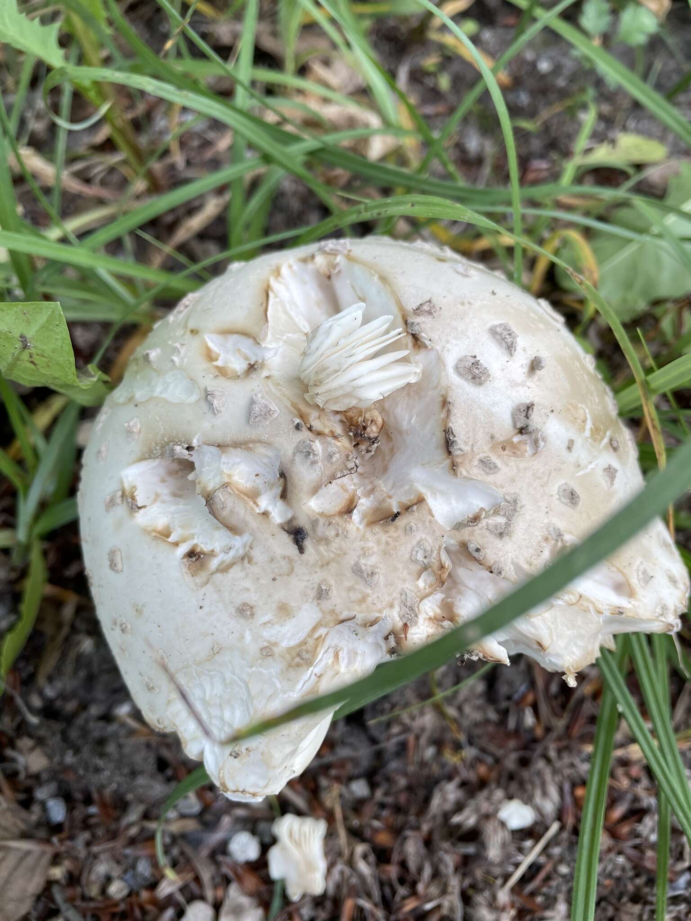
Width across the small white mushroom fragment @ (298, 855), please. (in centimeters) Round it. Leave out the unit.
1
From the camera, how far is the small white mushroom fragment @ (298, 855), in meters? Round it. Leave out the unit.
0.16
